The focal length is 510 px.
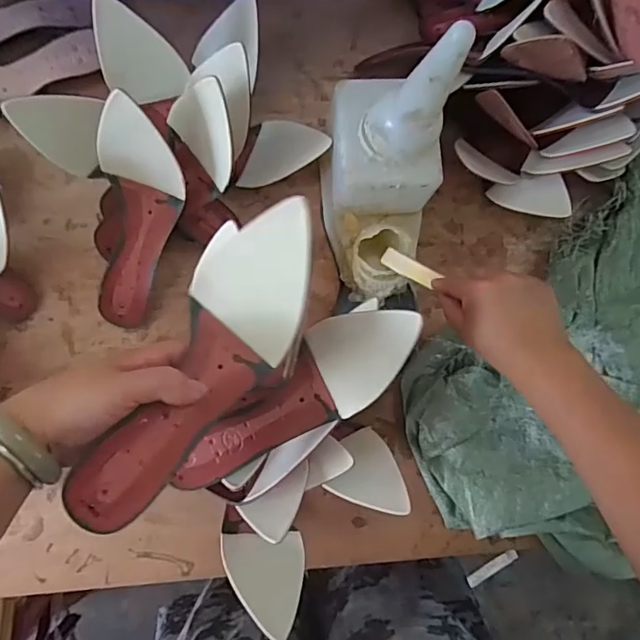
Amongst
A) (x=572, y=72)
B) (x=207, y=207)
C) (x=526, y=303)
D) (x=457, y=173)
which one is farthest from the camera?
(x=457, y=173)

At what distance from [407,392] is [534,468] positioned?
0.497ft

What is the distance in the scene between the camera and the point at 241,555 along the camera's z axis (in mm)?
527

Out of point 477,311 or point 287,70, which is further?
point 287,70

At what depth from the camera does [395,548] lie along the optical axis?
0.570 m

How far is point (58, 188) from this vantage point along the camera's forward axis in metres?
0.580

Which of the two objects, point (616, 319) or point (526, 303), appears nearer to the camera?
point (526, 303)

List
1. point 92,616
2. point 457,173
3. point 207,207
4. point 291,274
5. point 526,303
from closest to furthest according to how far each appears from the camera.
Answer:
point 291,274
point 526,303
point 207,207
point 457,173
point 92,616

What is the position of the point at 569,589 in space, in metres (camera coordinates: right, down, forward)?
(0.627, 0.678, 1.284)

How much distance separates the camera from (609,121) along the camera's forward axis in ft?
1.690

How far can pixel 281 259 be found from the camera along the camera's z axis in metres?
0.353

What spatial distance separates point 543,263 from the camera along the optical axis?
0.622m

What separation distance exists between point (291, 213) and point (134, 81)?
35.0 centimetres

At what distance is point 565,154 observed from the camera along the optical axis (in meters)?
0.542

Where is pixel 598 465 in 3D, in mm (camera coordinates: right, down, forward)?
(197, 103, 361)

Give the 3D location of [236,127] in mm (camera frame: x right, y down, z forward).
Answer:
(-80, -187, 494)

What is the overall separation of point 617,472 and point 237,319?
284 millimetres

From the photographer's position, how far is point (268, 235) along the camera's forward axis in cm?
34.8

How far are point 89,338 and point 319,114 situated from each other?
375 millimetres

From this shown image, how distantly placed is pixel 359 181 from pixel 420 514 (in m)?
0.372

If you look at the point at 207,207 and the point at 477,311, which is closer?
the point at 477,311

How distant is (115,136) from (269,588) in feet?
1.484

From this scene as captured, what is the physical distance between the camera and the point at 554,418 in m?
0.387
